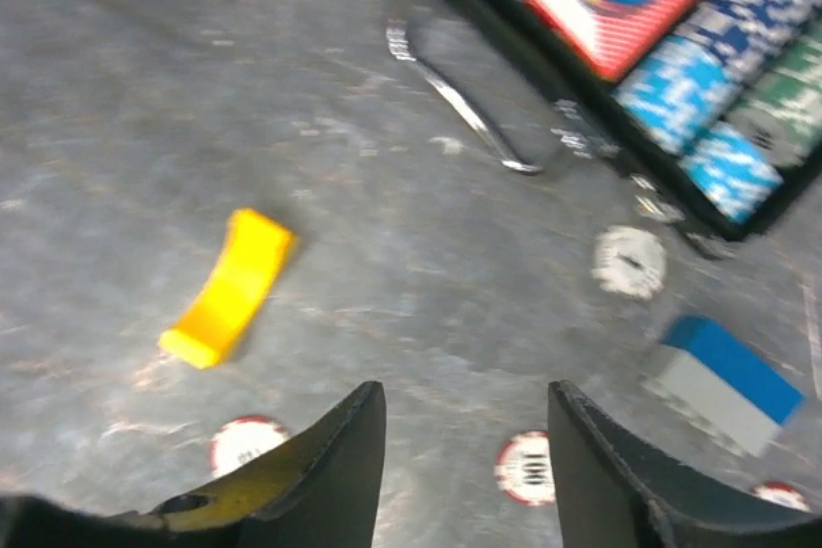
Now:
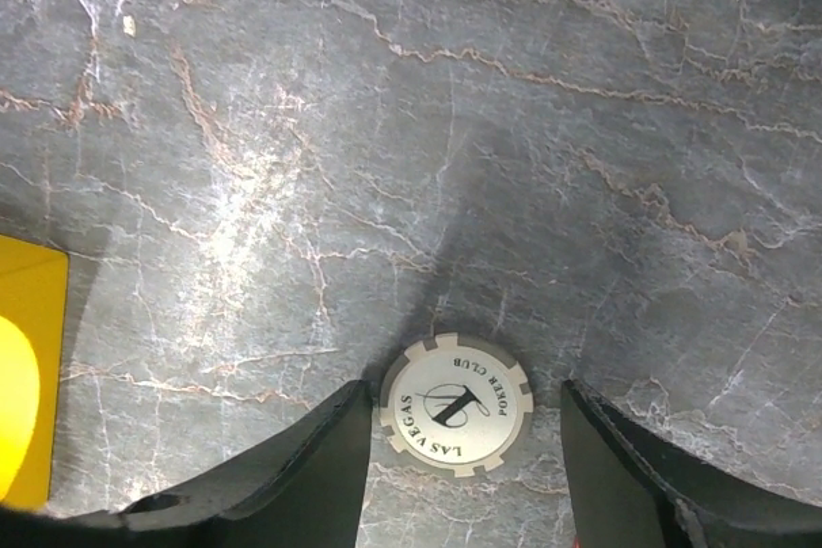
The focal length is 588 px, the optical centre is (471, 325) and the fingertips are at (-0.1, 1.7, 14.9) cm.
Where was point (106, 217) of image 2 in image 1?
[323, 227]
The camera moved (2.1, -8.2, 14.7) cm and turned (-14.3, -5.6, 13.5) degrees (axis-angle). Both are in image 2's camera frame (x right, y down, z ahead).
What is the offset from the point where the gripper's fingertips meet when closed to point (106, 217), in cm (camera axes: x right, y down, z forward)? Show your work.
Same point in image 1: (323, 227)
Lens distortion: small
Corrected for the turn = (323, 227) rotated by (14.3, 5.6, -13.5) degrees = (337, 105)
Shift in x = 337 − 106 = 231 px
Pixels from centre = 337 − 471 = -134 px
Depth = (focal length × move right − pixels from centre × move ahead) ÷ shift = (588 × 2.1 − (-134) × 14.7) ÷ 231 = (1234.8 − (-1969.8)) ÷ 231 = 3204.6 ÷ 231 = 13.9 cm
Right of the camera = (x − centre x) × depth ÷ focal length = (106 − 471) × 13.9 ÷ 588 = -8.6 cm
Down from the camera = (y − centre y) × depth ÷ focal length = (217 − 325) × 13.9 ÷ 588 = -2.6 cm
From the fingertips = (right, down, depth) − fingertips = (-8.6, -2.6, 13.9) − (-0.1, 1.7, 14.9) = (-8.5, -4.3, -1.0) cm
If I closed now, would that point be between the fingertips? no
